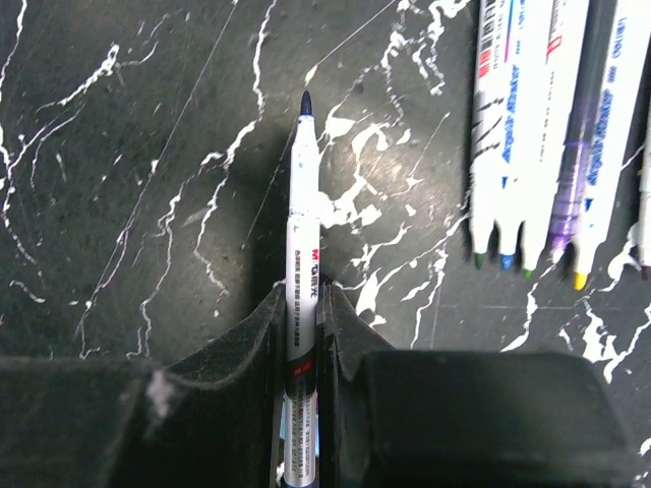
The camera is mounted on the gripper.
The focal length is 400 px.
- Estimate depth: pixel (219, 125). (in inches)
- Approx. 5.5 inches.
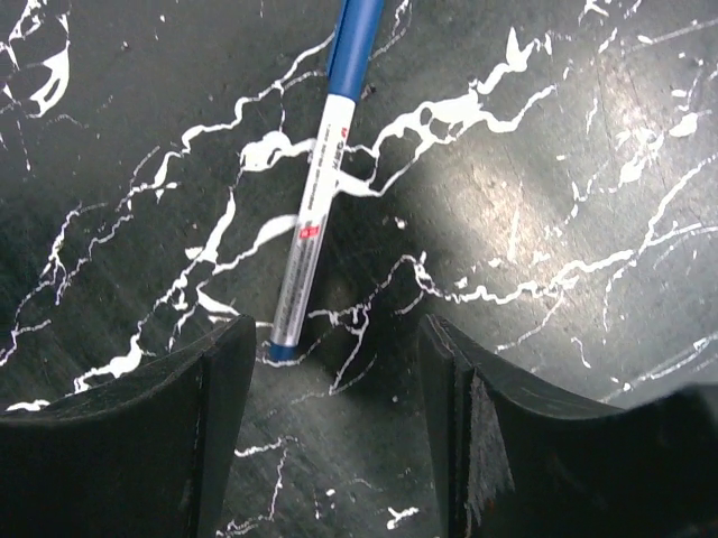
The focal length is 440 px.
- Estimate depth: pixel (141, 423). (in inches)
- Approx. 2.6 inches.
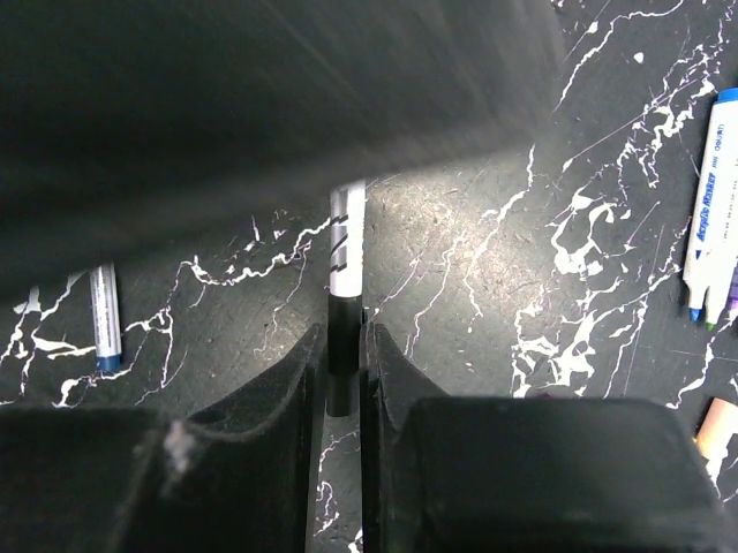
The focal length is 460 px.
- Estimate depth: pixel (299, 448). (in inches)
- Approx. 2.6 inches.
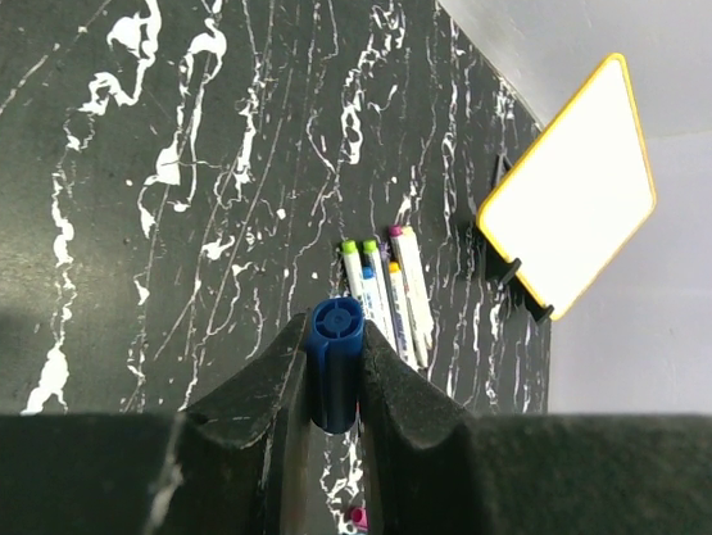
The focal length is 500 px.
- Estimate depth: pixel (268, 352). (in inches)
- Approx. 4.4 inches.
